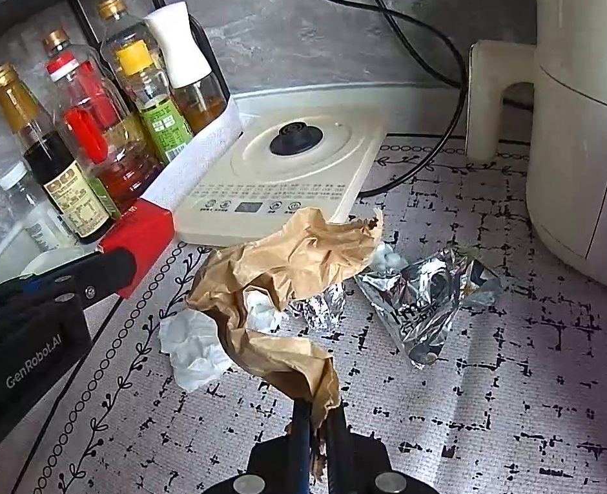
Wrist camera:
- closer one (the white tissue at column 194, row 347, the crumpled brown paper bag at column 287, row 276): the crumpled brown paper bag
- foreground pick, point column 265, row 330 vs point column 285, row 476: point column 285, row 476
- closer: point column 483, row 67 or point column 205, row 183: point column 483, row 67
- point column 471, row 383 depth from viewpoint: 209 mm
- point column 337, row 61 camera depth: 426 mm
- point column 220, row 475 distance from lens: 207 mm
